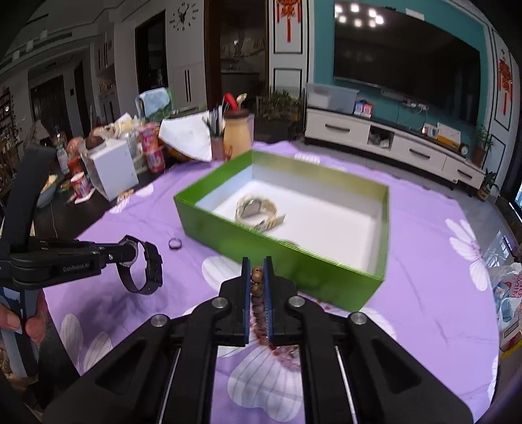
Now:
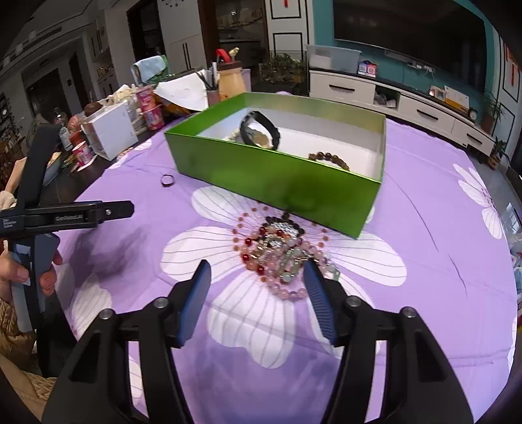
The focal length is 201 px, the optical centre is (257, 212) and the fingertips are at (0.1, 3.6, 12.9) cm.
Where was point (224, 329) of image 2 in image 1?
[243, 395]
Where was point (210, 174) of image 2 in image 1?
[219, 242]
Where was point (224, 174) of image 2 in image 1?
[232, 245]
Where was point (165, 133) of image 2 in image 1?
[172, 194]
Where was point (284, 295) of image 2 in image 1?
[294, 368]
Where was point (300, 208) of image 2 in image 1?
[307, 285]
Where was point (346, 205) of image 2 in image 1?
[349, 288]
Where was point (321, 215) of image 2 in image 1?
[326, 293]
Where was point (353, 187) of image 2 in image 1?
[358, 280]
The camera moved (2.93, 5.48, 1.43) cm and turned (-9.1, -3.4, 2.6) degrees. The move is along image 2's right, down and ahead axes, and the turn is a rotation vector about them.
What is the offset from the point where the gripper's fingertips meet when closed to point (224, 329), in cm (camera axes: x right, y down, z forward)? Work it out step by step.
Match in image 1: (243, 395)
Lens distortion: noticeable, but triangulation still works here
Without the rotation = (243, 395) rotated by (9.1, 3.4, -2.6) degrees = (263, 344)
Parallax in x = 263 − 224 = 39 px
Pixels from centre = 263 − 257 = 6 px
Depth = (focal length × move right − pixels from centre × move ahead) ÷ parallax = (201 × 2.93 − 6 × 1.43) ÷ 39 = (588.93 − 8.58) ÷ 39 = 580.35 ÷ 39 = 14.9 cm
Right of the camera ≈ -2.9 cm
Down from the camera ≈ 10.1 cm
From the fingertips = (right, down, depth) − fingertips = (-2.9, 10.1, 14.9) − (0.1, 3.6, 12.9) = (-3.0, 6.5, 2.0) cm
Would the fingertips close on that exact spot? no
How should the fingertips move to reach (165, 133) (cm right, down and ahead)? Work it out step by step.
Match in image 1: (172, 194)
Lens distortion: too large to triangulate
Estimated depth ≈ 24.8 cm
Right of the camera ≈ -13.2 cm
Down from the camera ≈ -11.1 cm
From the fingertips = (right, down, depth) − fingertips = (-13.2, -11.1, 24.8) − (0.1, 3.6, 12.9) = (-13.3, -14.7, 11.9) cm
Would the fingertips close on that exact spot? no
